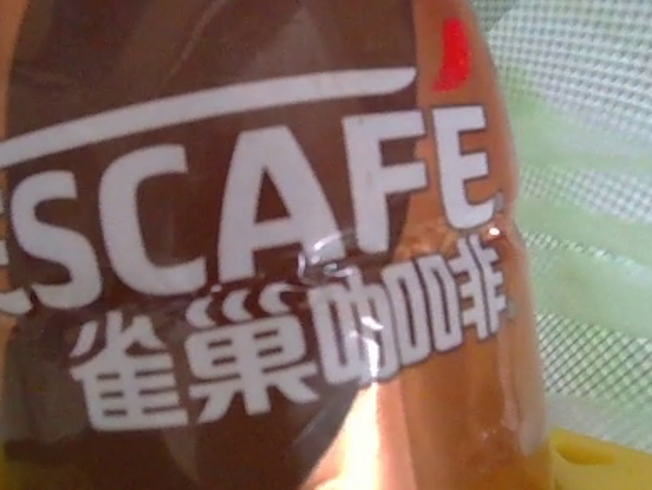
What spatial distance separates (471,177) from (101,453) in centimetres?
3.9

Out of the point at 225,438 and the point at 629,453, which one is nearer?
the point at 225,438

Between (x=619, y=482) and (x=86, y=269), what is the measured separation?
61 mm

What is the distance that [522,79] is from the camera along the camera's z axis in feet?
0.646

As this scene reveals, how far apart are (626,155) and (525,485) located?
131 mm

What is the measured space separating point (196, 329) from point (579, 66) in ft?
0.521

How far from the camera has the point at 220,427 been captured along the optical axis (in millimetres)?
49

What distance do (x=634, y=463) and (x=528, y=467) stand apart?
22 millimetres

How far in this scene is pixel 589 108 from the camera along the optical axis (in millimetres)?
179

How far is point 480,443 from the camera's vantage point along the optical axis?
0.058 m

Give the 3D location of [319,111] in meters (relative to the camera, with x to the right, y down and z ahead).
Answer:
(-0.001, -0.011, 0.052)

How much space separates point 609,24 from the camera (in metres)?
0.164

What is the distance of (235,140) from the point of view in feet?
0.165

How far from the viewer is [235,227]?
0.050m

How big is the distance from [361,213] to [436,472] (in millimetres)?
22

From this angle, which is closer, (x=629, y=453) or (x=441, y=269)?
(x=441, y=269)

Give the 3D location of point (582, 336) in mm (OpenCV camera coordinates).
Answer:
(71, 25, 187)

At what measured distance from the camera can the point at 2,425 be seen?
0.056 meters

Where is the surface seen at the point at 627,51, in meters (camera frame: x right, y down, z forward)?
(0.074, -0.048, 0.163)

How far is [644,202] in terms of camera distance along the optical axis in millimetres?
169
